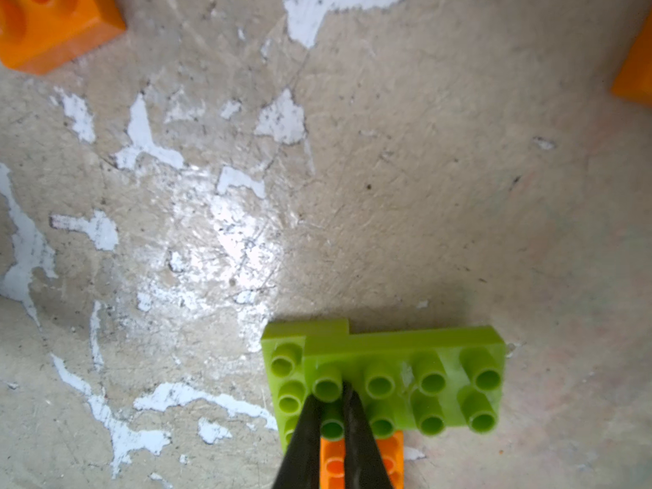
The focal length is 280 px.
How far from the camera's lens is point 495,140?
3.36 inches

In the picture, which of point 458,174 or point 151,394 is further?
point 151,394

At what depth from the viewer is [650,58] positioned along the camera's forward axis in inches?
2.77

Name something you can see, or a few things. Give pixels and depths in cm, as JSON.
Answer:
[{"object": "lime green studded plastic brick", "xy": [430, 381], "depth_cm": 8.8}]

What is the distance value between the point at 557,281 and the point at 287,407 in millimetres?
104

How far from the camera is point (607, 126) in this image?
82mm

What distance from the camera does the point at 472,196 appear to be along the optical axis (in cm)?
9.1

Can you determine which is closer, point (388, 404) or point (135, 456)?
point (388, 404)

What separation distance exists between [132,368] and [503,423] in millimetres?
159

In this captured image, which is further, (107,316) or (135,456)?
(135,456)

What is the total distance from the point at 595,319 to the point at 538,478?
80 millimetres

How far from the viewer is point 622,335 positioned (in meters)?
0.104

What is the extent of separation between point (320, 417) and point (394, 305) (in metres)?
0.043

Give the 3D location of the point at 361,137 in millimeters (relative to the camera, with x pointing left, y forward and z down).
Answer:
(-11, 87, -30)

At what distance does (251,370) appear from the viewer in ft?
0.386

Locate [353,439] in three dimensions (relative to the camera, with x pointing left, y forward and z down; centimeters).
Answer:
(-0.7, 7.3, 4.7)

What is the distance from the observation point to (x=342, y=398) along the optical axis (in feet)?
0.296

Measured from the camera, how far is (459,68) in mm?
80
